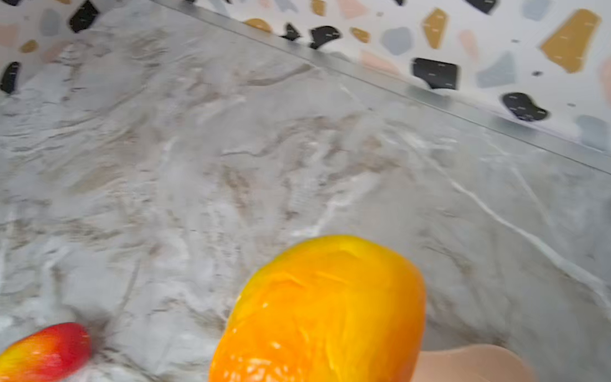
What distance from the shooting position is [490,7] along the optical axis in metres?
0.38

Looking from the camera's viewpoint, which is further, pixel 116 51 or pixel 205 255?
pixel 116 51

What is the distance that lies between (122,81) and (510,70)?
0.46 m

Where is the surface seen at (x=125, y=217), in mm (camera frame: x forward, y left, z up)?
(385, 192, -27)

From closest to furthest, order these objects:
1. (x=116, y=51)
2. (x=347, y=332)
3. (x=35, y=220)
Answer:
(x=347, y=332)
(x=35, y=220)
(x=116, y=51)

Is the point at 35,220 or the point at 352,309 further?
the point at 35,220

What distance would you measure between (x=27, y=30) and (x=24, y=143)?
0.21 metres

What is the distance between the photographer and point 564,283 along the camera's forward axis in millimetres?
320

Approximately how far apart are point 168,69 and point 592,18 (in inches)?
17.88

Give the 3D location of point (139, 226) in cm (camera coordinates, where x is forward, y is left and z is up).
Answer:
(37.8, 17.3, -3.6)

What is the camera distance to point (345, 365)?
6.8cm

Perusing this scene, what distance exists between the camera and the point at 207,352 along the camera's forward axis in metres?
0.30

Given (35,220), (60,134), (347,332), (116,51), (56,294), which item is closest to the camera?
(347,332)

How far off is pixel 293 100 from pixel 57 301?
0.32 m

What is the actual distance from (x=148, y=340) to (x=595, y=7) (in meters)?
0.46

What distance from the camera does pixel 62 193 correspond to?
40.7 cm

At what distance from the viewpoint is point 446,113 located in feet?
1.41

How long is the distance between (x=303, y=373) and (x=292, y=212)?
0.31 metres

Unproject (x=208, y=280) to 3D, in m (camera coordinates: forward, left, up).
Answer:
(0.340, 0.092, -0.079)

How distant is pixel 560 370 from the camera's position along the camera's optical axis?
28.3cm

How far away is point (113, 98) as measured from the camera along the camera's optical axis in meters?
0.48

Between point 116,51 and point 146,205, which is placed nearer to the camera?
point 146,205

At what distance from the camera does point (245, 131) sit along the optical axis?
0.44 meters
